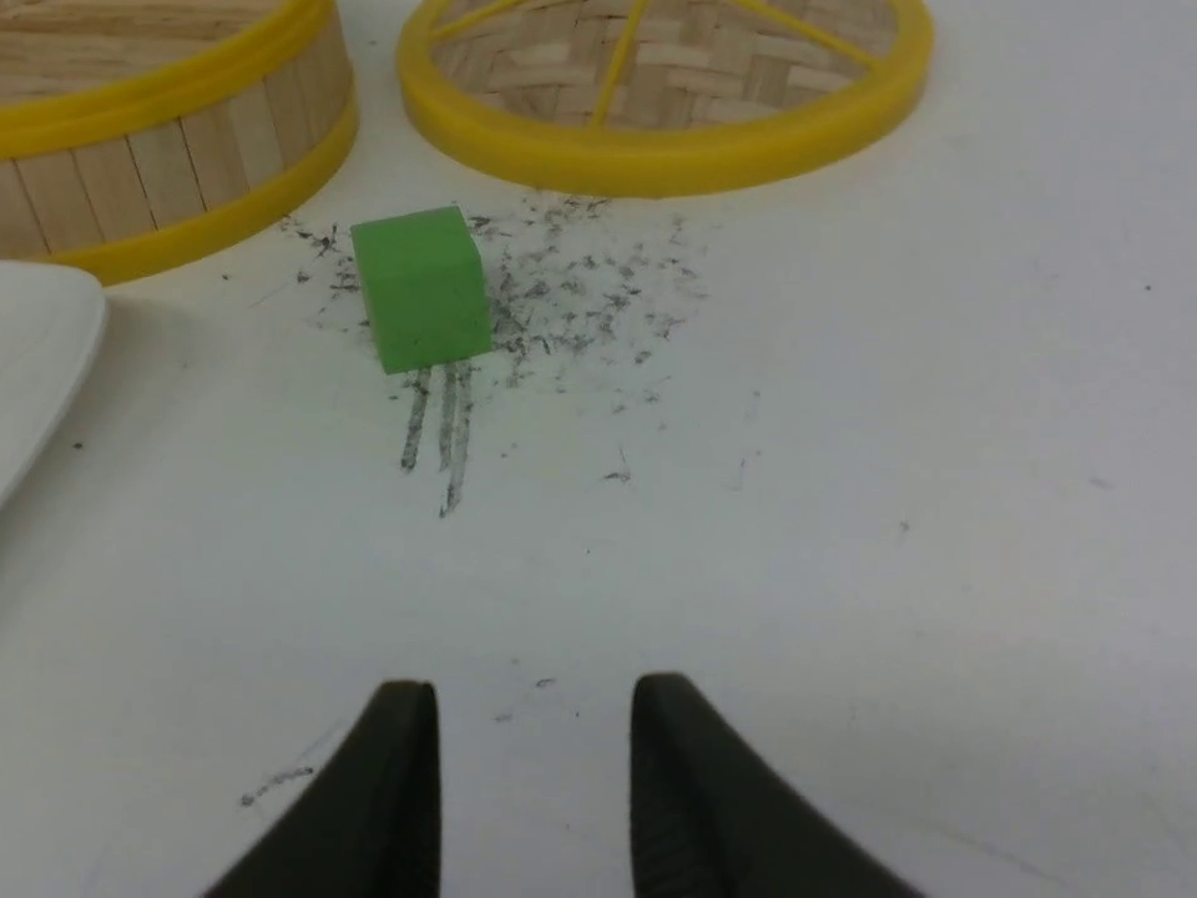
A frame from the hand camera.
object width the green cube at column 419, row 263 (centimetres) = 3.6
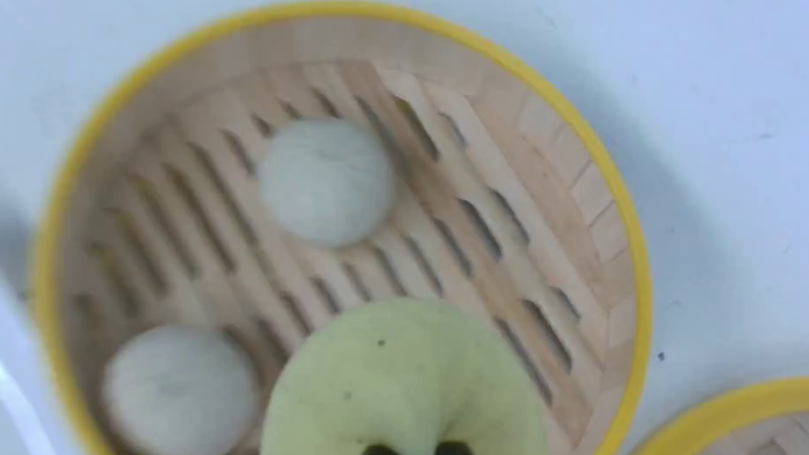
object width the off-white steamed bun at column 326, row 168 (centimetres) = 5.2
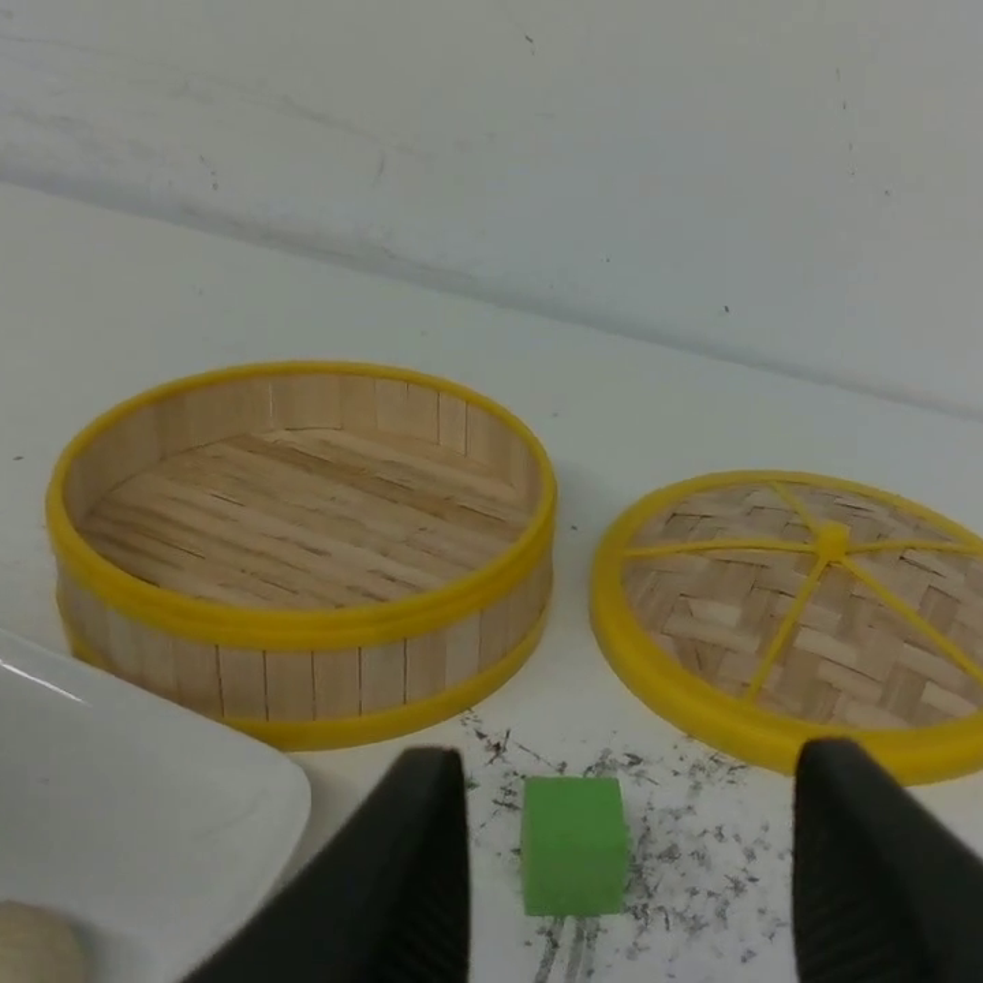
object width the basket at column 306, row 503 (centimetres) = 20.2
